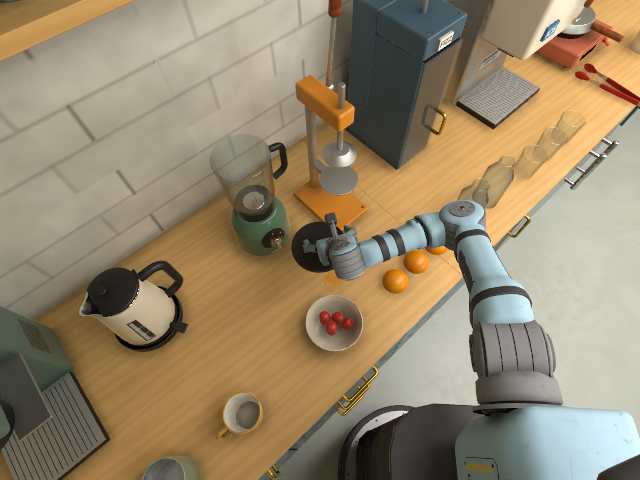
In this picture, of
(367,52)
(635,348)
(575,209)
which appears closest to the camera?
(367,52)

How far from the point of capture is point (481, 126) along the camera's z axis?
1381 mm

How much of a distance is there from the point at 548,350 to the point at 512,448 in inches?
5.26

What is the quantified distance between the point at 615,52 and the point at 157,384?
2.054 meters

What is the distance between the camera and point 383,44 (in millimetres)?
995

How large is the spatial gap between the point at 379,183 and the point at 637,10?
1513 millimetres

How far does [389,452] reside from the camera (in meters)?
0.649

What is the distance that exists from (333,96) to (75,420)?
3.232 ft

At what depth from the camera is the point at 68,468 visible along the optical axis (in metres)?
0.879

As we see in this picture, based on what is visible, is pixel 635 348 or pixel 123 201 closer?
pixel 123 201

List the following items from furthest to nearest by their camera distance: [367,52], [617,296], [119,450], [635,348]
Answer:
[617,296], [635,348], [367,52], [119,450]

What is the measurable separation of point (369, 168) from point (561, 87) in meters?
0.846

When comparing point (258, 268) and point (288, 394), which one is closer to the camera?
point (288, 394)

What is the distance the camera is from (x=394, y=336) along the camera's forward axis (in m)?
1.027

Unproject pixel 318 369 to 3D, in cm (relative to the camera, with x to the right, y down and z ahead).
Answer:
(-0.4, 33.4, 99.1)

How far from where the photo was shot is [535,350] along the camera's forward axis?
0.496 meters

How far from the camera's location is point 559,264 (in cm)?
209.2

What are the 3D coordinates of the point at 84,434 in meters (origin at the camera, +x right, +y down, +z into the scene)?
(-0.560, 0.462, 0.912)

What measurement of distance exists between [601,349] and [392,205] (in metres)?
1.461

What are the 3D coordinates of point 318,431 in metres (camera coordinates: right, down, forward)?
(-0.007, 0.863, 1.728)

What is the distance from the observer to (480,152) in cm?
132.3

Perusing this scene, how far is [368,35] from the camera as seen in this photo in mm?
1016

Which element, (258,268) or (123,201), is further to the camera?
(258,268)
